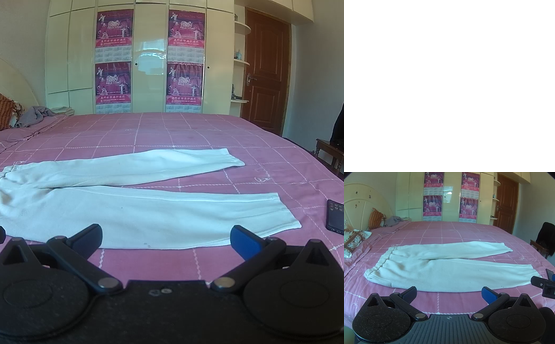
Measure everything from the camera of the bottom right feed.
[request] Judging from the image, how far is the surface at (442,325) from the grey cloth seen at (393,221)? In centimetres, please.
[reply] Approx. 145.8 cm
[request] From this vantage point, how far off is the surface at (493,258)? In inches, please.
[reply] Approx. 20.9 in
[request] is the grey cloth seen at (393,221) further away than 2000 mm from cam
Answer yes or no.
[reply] No
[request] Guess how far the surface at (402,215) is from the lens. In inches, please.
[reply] Approx. 69.3 in
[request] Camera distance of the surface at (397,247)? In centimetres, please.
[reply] Approx. 55.3 cm
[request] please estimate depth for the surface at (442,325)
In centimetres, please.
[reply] Approx. 5.2 cm
